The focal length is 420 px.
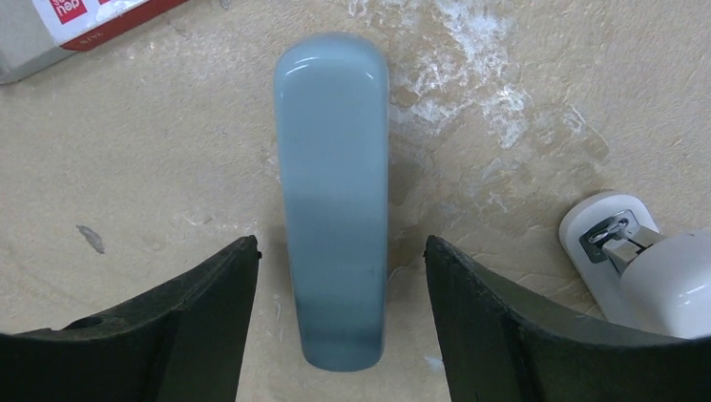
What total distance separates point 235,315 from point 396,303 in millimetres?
72

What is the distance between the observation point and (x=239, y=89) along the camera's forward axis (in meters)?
0.15

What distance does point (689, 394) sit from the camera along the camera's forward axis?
1.65 inches

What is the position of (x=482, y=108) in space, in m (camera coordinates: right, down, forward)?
(0.045, -0.033, 0.147)

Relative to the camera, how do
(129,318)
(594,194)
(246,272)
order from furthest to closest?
(594,194) → (246,272) → (129,318)

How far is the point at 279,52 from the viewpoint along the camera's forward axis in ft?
0.47

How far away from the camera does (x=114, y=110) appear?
151 millimetres

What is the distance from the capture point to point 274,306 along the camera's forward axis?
0.17m

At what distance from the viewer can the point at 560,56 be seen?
0.466 ft

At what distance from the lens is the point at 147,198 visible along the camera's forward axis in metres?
0.16

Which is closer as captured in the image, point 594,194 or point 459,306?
point 459,306

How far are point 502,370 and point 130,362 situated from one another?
6.6 cm

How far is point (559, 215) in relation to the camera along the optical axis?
0.514 feet

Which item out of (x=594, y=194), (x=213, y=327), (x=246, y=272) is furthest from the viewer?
(x=594, y=194)

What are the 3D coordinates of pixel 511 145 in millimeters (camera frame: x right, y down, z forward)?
(56, -20, 150)

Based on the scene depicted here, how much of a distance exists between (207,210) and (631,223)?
0.508 ft

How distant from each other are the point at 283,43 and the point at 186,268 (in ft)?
0.32

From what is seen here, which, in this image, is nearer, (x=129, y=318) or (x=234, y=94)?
(x=129, y=318)

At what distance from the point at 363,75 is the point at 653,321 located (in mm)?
100

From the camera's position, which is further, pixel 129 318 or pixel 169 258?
pixel 169 258

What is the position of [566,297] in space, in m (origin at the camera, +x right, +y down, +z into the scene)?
(0.083, 0.038, 0.165)

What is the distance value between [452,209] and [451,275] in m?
0.04

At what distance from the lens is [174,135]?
0.501 feet
